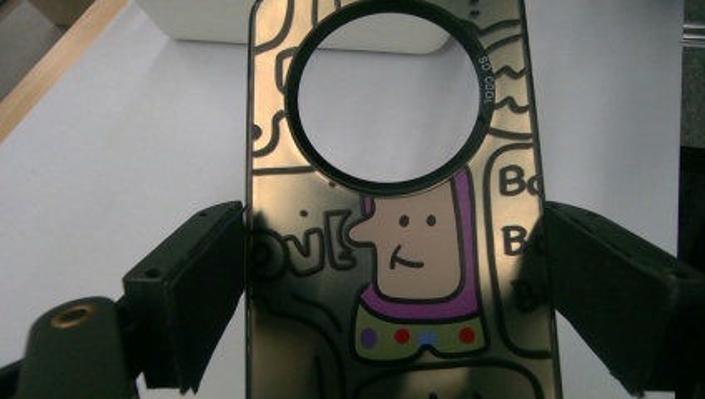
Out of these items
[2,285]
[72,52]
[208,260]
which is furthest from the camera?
[72,52]

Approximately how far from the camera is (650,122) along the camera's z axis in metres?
0.204

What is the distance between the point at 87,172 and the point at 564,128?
13.66 inches

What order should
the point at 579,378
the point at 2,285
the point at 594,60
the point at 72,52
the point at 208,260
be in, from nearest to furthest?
the point at 208,260, the point at 579,378, the point at 594,60, the point at 2,285, the point at 72,52

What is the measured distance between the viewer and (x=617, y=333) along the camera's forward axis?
6.3cm

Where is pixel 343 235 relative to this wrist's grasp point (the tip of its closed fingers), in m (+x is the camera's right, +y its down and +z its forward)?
(-0.012, 0.001, -0.026)

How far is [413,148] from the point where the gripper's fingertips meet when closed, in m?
0.128

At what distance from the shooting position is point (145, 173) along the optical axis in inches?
10.69

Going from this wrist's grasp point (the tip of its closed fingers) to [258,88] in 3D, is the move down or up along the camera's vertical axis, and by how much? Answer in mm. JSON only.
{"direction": "up", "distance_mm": 37}

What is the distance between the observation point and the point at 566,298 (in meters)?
0.077

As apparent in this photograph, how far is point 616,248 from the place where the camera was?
6.3 cm

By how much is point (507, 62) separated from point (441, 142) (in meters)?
0.139

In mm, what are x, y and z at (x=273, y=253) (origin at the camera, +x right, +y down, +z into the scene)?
(-19, 13, 88)

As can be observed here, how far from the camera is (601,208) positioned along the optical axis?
7.45 inches

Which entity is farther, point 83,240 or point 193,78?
point 193,78

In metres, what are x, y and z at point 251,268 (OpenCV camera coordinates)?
(-0.025, 0.017, 0.088)

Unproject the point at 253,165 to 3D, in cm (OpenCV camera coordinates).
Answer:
(-2.6, -0.9, 9.3)

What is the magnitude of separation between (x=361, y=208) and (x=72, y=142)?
0.331m

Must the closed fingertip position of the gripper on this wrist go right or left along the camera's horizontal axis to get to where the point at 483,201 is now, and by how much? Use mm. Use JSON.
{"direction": "right", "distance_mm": 22}

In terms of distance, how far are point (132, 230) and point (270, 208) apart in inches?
8.22

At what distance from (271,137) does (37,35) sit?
2.223 metres

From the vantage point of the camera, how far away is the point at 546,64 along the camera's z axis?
0.784 ft

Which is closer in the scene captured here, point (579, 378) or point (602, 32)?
point (579, 378)

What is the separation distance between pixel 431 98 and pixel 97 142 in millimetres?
274

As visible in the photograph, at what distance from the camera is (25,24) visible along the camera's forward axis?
1701mm

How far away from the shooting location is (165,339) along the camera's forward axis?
58 millimetres

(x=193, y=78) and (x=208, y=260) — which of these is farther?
(x=193, y=78)
